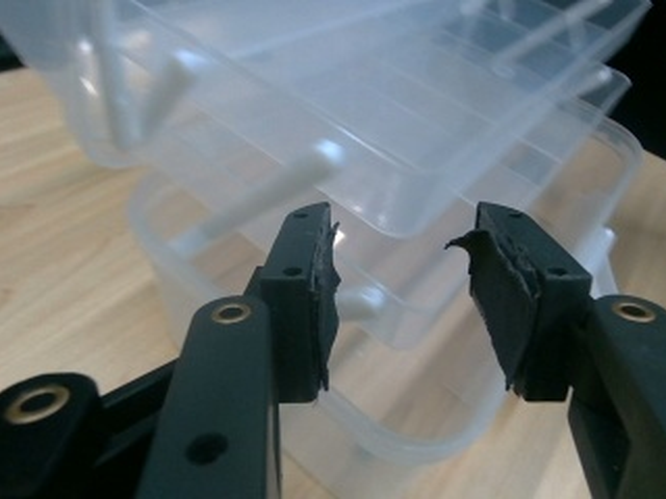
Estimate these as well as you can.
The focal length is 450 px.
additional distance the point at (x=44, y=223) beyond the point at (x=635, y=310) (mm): 262
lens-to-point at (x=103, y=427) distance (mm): 65
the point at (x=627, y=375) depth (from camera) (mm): 57
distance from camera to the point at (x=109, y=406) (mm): 68
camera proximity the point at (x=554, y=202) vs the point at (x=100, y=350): point at (x=100, y=350)
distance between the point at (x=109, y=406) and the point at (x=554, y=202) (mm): 428
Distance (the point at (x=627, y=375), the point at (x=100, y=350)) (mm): 281
